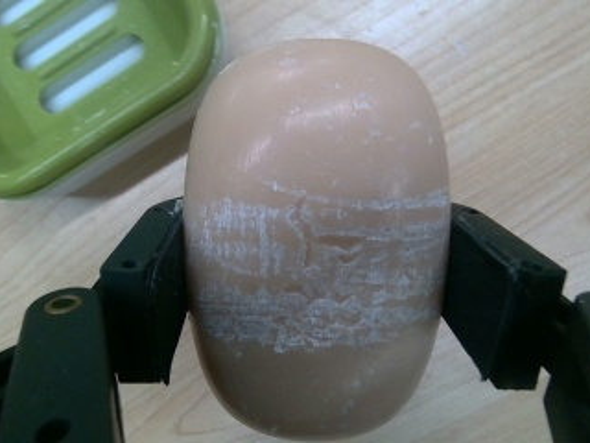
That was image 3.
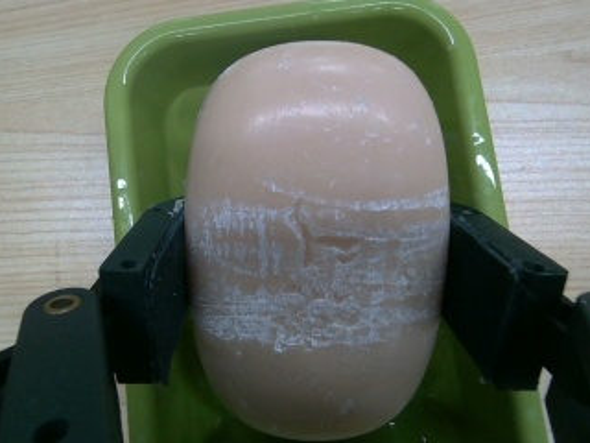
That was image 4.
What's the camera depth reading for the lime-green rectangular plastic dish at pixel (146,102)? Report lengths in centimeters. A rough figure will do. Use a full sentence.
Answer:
The lime-green rectangular plastic dish at pixel (146,102) sits 10 cm from the camera.
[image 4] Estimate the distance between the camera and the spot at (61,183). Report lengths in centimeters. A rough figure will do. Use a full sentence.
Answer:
The z-distance from the camera to the spot at (61,183) is 13 cm.
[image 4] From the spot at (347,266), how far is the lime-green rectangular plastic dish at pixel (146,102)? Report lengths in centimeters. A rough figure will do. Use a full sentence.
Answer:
The vector from the spot at (347,266) to the lime-green rectangular plastic dish at pixel (146,102) has a length of 7 cm.
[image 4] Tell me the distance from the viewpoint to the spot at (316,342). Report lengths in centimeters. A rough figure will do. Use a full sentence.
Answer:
The z-distance from the camera to the spot at (316,342) is 7 cm.
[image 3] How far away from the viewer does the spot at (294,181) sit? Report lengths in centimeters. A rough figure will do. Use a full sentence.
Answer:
The depth of the spot at (294,181) is 7 cm.
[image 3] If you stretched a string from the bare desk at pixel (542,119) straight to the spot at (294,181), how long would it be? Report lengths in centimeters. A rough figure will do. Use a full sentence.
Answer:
The distance separating the bare desk at pixel (542,119) and the spot at (294,181) is roughly 13 cm.
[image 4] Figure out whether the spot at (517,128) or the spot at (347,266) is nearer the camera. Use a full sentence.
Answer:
Of the spot at (347,266) and the spot at (517,128), the one in front from the camera's view is the spot at (347,266).
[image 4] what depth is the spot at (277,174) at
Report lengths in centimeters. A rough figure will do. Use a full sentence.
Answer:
The picture puts the spot at (277,174) at a depth of 7 cm.
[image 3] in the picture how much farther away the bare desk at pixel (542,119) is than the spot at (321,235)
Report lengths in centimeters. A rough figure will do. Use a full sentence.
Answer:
The front-to-back separation from the spot at (321,235) back to the bare desk at pixel (542,119) is 9 cm.
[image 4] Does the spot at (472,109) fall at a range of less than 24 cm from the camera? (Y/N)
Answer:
Y
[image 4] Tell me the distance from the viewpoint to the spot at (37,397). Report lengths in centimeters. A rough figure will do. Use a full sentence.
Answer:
The camera sees the spot at (37,397) at a depth of 5 cm.
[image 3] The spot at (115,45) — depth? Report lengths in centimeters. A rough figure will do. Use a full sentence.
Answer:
Along the camera's viewing axis, the spot at (115,45) is 14 cm out.
